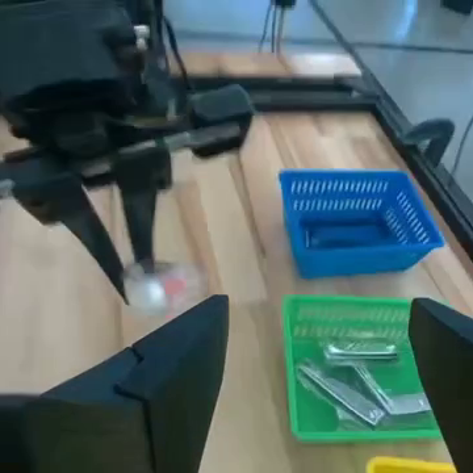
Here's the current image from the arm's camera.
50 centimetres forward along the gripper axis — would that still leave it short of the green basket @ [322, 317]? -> Nope
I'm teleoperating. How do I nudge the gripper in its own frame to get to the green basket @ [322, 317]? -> 1.9 centimetres right, 13.7 centimetres down, 22.5 centimetres forward
